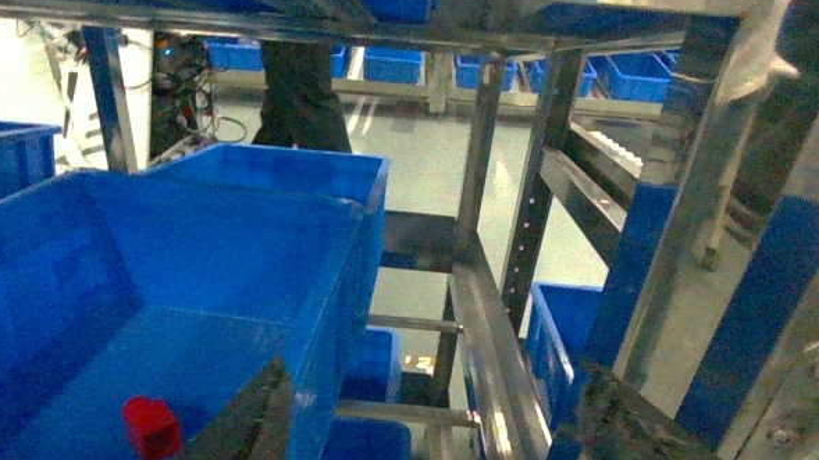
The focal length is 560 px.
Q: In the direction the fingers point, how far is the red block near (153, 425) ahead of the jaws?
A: 9.4 inches along the approach axis.
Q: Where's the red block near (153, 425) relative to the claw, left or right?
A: Left for the red block near (153, 425).
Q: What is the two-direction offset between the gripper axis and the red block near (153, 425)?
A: The gripper should go 7.7 inches to the left and 10.9 inches down.
